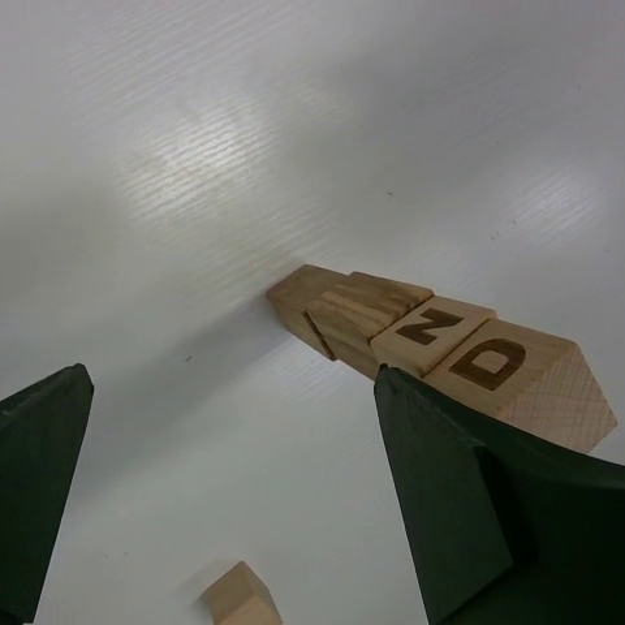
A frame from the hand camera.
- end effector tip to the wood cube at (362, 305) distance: 7.0 cm
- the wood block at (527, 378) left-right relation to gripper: right
